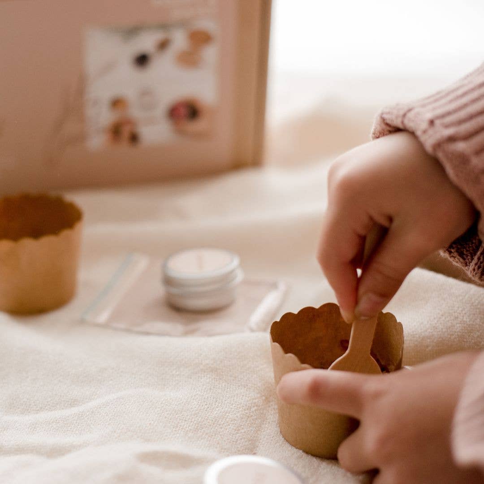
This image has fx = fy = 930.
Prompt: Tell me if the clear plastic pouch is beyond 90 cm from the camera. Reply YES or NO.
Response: NO

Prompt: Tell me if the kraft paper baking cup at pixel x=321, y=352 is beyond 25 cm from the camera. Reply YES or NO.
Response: YES

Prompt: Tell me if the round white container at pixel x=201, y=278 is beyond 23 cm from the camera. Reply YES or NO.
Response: YES

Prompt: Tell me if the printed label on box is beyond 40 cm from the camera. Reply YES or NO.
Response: YES

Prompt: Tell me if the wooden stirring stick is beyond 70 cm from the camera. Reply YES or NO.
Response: NO

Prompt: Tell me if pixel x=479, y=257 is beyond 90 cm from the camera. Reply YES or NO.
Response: NO

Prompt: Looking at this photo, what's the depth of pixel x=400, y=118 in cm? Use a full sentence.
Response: The range from the camera to pixel x=400, y=118 is 39.3 cm.

